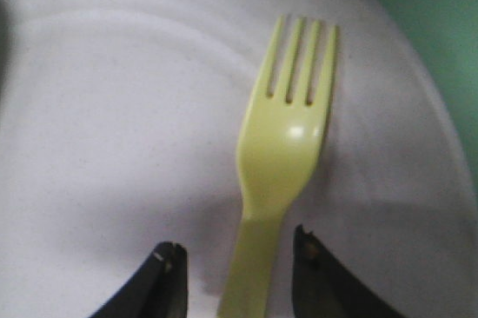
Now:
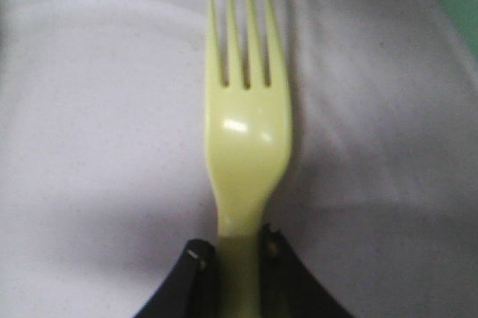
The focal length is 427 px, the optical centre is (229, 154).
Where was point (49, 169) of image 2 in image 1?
[53, 166]
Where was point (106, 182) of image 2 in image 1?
[105, 177]
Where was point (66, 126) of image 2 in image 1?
[70, 126]
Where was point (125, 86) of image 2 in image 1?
[125, 91]
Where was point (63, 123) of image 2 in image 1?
[67, 124]
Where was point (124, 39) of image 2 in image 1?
[125, 49]
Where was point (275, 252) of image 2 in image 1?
on the gripper
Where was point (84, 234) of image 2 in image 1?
[84, 225]
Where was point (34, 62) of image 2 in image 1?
[42, 69]
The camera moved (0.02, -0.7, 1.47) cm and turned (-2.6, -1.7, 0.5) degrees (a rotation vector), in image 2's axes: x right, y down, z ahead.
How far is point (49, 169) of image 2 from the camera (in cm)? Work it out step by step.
In image 1: (53, 166)
Lens distortion: small
Without the rotation = (53, 166) rotated by (2.6, 1.7, -0.5) degrees = (68, 148)
Disparity in y = 148 - 169 = -21 px
Pixels from centre = 148 - 154 = -6 px
Depth = (focal length × move down - pixels from centre × move ahead) / disparity = (427 × (-0.7) - (-6) × 1.47) / (-21) = (-298.9 - (-8.82)) / (-21) = -290.08 / (-21) = 13.8 cm
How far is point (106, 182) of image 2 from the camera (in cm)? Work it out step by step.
In image 1: (105, 177)
Lens distortion: small
Without the rotation = (105, 177) rotated by (2.6, 1.7, -0.5) degrees = (119, 159)
Disparity in y = 159 - 182 = -23 px
Pixels from centre = 159 - 154 = 5 px
Depth = (focal length × move down - pixels from centre × move ahead) / disparity = (427 × (-0.7) - 5 × 1.47) / (-23) = (-298.9 - 7.35) / (-23) = -306.25 / (-23) = 13.3 cm
